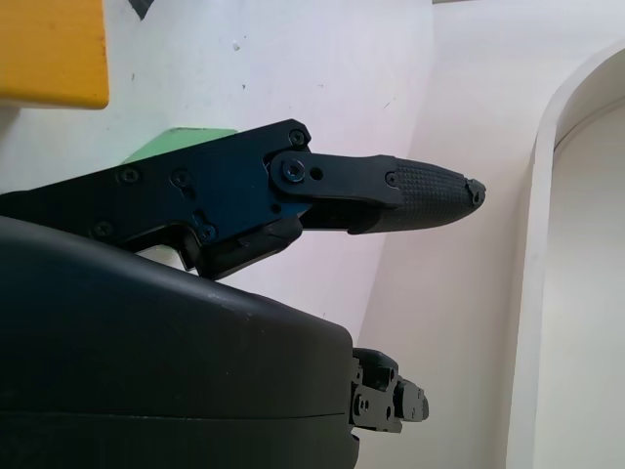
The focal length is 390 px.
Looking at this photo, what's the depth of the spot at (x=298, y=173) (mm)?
90 millimeters.

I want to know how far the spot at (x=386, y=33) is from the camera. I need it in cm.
57.0 centimeters.

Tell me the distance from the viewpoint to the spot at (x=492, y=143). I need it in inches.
41.1 inches.

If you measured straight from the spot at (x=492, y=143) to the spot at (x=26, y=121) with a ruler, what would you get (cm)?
108.9 centimeters.

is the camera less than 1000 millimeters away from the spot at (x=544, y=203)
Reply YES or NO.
YES.

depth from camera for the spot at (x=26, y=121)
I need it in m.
0.148 meters.

